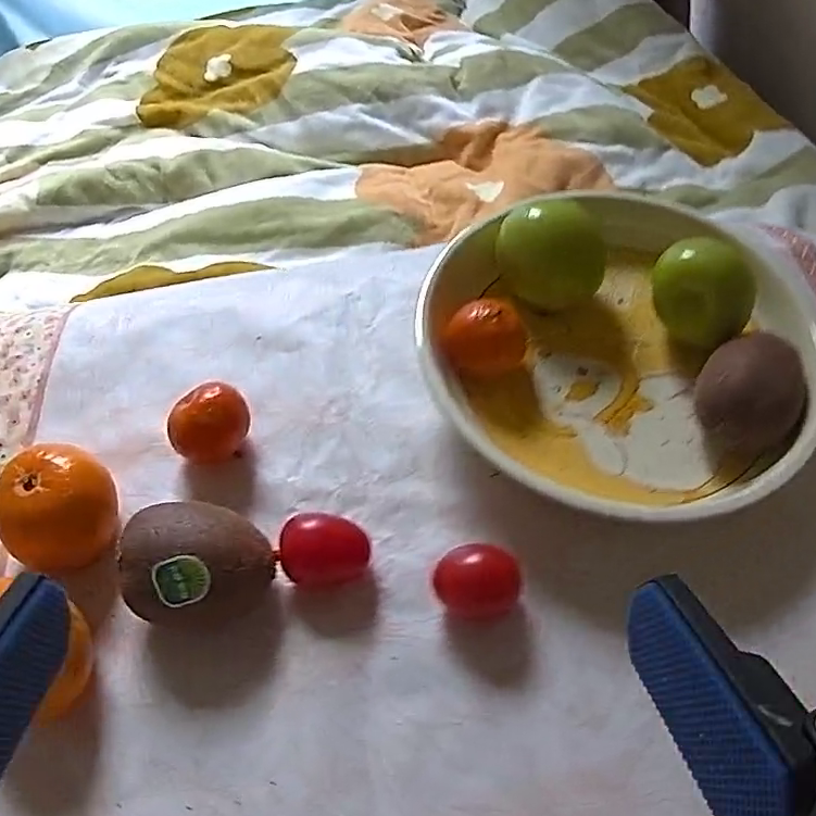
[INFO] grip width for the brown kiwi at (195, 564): 2.3 inches
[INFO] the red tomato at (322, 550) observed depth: 9.7 inches
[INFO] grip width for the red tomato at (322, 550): 1.4 inches
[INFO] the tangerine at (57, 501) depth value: 10.0 inches
